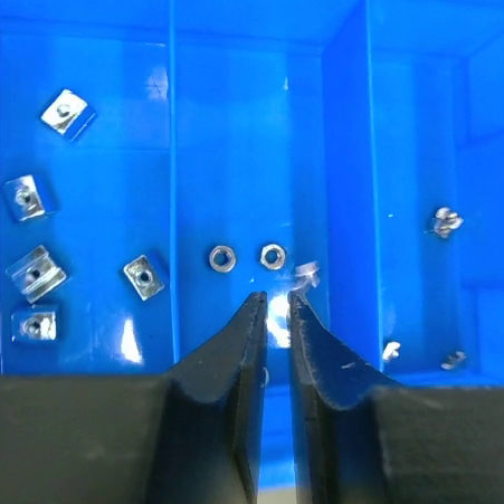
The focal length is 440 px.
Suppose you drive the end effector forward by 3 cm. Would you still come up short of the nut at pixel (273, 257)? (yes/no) yes
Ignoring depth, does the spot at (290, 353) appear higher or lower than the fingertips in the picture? lower
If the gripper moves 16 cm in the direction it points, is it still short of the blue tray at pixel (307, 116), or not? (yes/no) no
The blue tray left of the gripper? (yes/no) no
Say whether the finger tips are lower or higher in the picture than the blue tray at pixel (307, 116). lower
